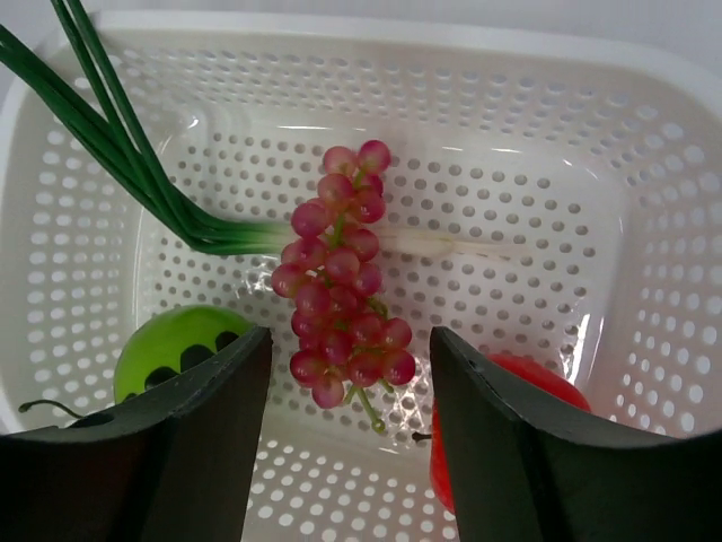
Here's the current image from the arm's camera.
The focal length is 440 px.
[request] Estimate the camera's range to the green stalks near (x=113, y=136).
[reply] Measured from the camera, the green stalks near (x=113, y=136) is 241 mm away.
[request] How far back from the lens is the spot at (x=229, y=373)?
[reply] Looking through the camera, the spot at (x=229, y=373) is about 100 mm away.
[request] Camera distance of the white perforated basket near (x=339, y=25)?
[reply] The white perforated basket near (x=339, y=25) has a depth from the camera of 179 mm.
